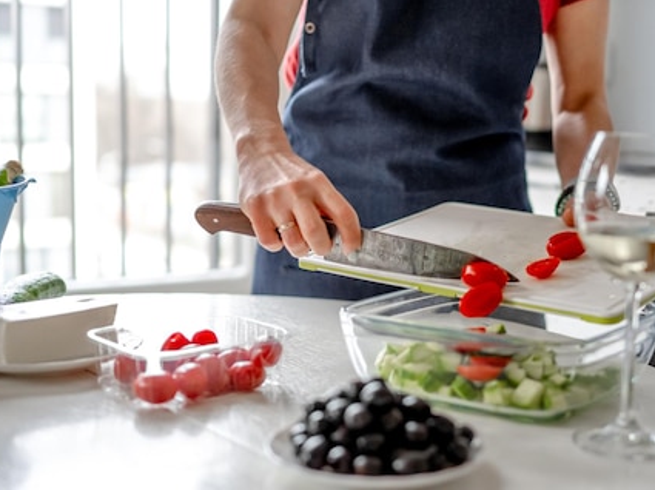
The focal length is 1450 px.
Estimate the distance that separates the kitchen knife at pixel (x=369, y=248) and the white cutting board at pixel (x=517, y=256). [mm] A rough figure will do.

136 mm

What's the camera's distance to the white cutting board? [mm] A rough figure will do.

1240 mm

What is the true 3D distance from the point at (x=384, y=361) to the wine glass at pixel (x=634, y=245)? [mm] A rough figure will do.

237 mm

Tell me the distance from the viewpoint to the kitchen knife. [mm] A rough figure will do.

1183 mm

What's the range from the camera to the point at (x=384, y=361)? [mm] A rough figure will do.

1099 mm

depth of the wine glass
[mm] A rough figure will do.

968 mm

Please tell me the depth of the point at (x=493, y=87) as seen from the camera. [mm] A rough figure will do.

1598 mm

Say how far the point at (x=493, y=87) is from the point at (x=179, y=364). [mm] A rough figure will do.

610 mm

